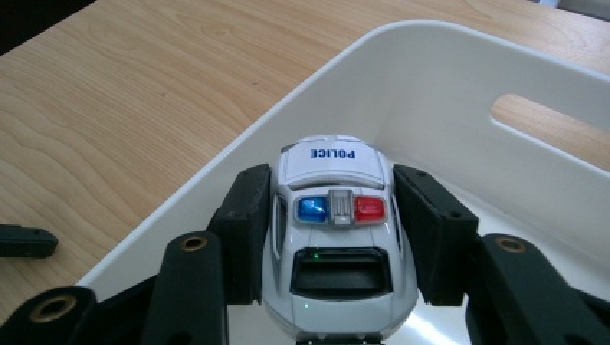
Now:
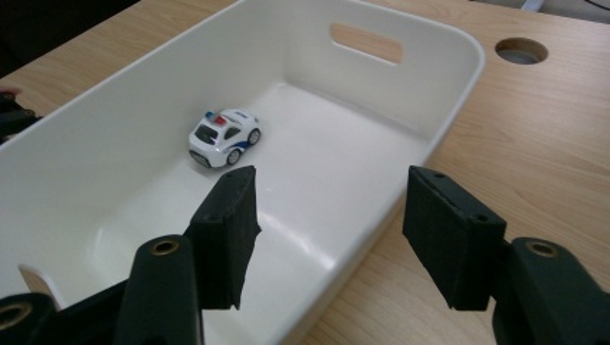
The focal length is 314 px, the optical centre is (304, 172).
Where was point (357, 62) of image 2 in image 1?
[531, 158]
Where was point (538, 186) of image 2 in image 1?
out of view
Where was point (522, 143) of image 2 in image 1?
out of view
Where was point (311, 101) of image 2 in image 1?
hidden
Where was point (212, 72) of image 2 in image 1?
hidden
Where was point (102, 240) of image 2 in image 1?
out of view
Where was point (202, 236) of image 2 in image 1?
on the gripper
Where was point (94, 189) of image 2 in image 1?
out of view
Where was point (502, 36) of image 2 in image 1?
out of view
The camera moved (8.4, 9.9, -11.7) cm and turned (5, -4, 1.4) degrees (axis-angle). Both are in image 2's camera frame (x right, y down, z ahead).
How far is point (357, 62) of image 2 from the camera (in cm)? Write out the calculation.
Same point in image 1: (531, 158)
Lens distortion: small
With the camera's turn undone = (531, 158) rotated by (-5, 4, -1.4) degrees = (566, 179)
Shift in x = 566 - 357 = 209 px
Pixels from centre = 566 - 304 = 262 px
Depth = (focal length · move right - pixels from centre · move ahead) / shift = (314 · 8.4 - 262 · (-11.7)) / 209 = (2637.6 - (-3065.4)) / 209 = 5703 / 209 = 27.3 cm
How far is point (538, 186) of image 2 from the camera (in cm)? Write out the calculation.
Same point in image 1: out of view, so can't triangulate
Estimated depth ≈ 23.3 cm
